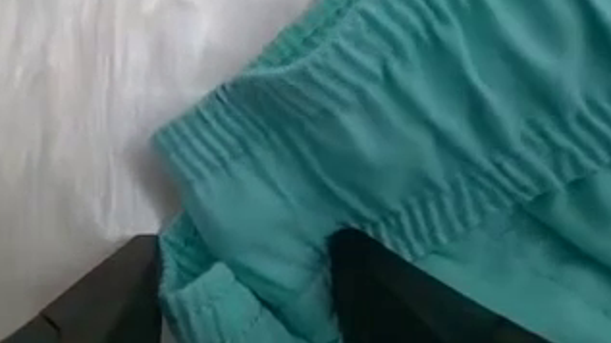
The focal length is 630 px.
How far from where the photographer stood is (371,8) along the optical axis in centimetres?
9.9

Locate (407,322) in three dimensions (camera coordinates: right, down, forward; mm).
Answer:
(12, 18, 80)

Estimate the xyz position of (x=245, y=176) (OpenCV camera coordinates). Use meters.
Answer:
(-0.010, 0.001, 0.098)

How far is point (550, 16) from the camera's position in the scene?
110 mm

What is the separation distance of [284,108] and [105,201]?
1.24 inches

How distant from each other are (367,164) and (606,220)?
0.141ft

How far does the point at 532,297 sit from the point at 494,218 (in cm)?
1.5

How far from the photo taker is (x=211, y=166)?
3.81 inches

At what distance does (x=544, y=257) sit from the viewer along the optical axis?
11.5 centimetres

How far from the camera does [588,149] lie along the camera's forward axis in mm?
111

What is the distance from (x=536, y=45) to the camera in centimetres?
10.9

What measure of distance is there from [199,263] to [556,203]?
0.060 metres

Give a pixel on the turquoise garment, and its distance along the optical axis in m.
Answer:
(234, 297), 0.096 m

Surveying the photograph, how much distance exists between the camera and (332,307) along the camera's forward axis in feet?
0.349

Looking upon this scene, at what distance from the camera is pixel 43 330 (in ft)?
0.212
